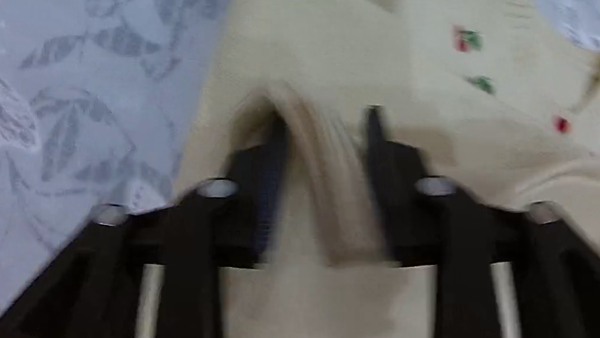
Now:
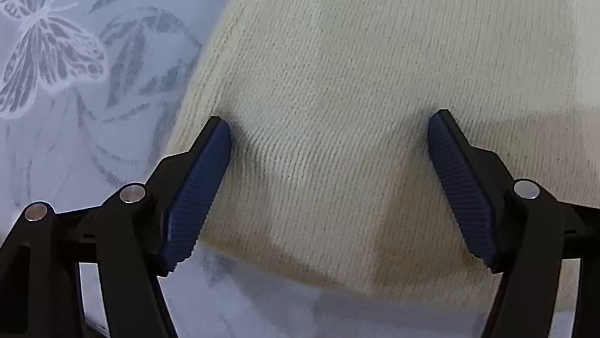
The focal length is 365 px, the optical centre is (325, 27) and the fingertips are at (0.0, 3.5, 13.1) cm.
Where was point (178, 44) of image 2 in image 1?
[112, 138]
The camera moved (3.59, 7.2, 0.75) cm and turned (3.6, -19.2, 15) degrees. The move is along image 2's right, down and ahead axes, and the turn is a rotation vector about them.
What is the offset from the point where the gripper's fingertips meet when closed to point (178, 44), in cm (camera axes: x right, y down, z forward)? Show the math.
Same point in image 1: (112, 138)
Lens distortion: too large to triangulate
Estimated depth ≈ 15.5 cm
Right of the camera ≈ -6.6 cm
Down from the camera ≈ 0.8 cm
Offset = (right, down, depth) - fingertips = (-6.6, 0.8, 15.5) - (0.0, 3.5, 13.1) = (-6.6, -2.7, 2.4) cm
Is that point where the fingertips would close? no
